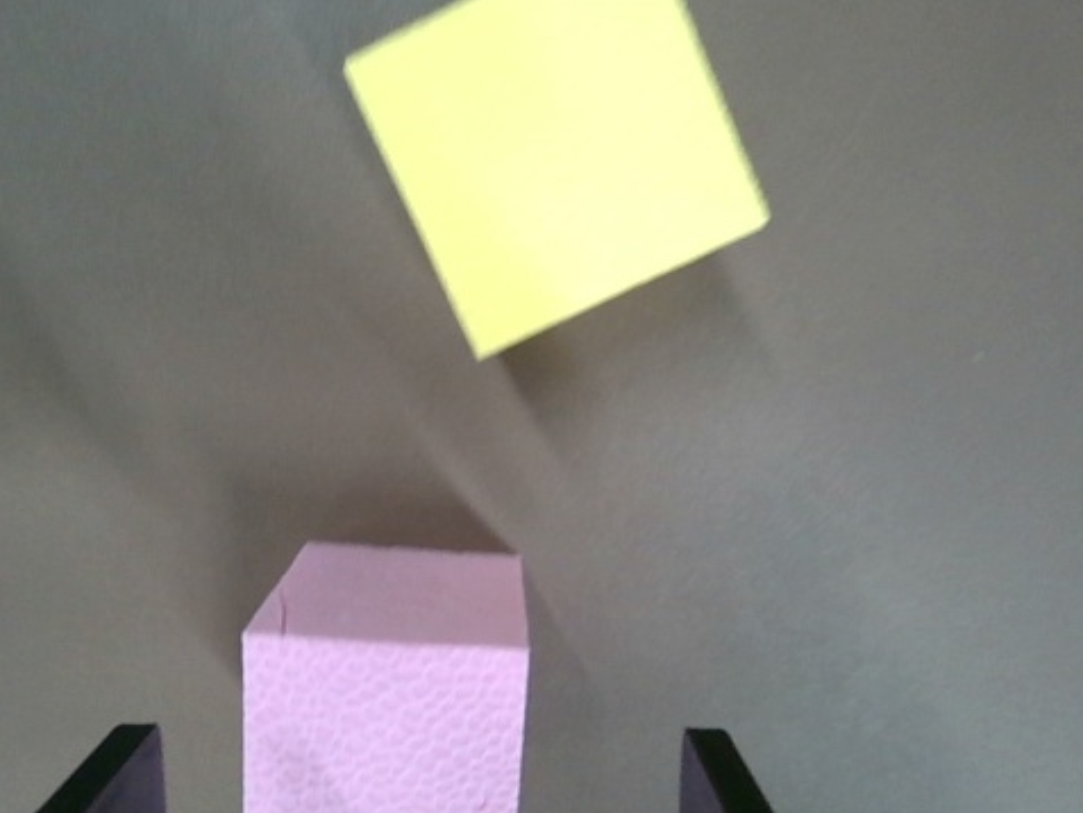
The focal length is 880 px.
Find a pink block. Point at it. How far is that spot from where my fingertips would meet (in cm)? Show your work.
Where the fingertips would meet: pixel (421, 778), depth ≈ 16.4 cm
Pink block: pixel (384, 752), depth ≈ 18.7 cm
Forward = object depth − fingertip depth = 18.7 − 16.4 = 2.3 cm
Right of the fingertips ≈ -0.9 cm
Down from the fingertips ≈ 0.3 cm
Straight-line distance = √(forward² + right² + down²) = √(2.3² + (-0.9)² + 0.3²) = 2.5 cm
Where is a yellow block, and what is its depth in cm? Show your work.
Pixel: (555, 123)
Edge pixels: (406, 206), (708, 65)
Size in the image = √((708 − 406)² + (206 − 65)²) = 333 px
Real size ≈ 6.1 cm
Depth = focal length × real size / size in the image = 880 × 6.1 / 333 = 16.1 cm
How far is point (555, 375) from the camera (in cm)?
23.3
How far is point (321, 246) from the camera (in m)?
0.229
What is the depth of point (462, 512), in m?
0.242
